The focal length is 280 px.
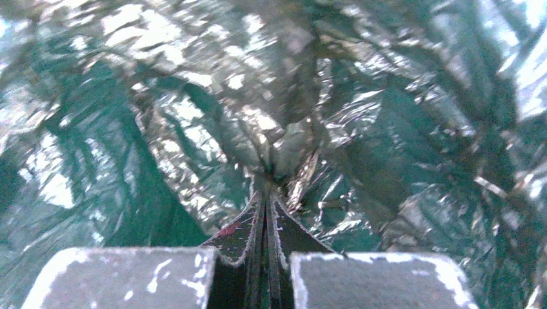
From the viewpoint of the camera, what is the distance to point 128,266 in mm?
32

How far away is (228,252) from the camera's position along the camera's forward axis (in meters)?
0.071

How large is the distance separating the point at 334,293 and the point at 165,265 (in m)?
0.019

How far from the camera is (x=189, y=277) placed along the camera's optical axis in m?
0.031

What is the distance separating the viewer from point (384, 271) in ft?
0.105

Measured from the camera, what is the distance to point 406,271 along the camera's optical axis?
32 millimetres

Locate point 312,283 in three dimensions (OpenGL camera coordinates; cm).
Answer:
(0.4, -1.4, -3.1)

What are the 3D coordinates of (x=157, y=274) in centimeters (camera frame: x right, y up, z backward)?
(-1.3, -1.3, -3.2)

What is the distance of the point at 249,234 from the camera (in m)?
0.086

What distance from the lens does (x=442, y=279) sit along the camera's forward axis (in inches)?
1.24

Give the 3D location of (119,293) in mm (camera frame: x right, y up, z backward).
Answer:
(-17, -15, -30)

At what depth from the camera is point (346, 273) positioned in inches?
1.25

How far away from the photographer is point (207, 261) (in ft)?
0.111

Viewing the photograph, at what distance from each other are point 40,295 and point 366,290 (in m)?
0.036
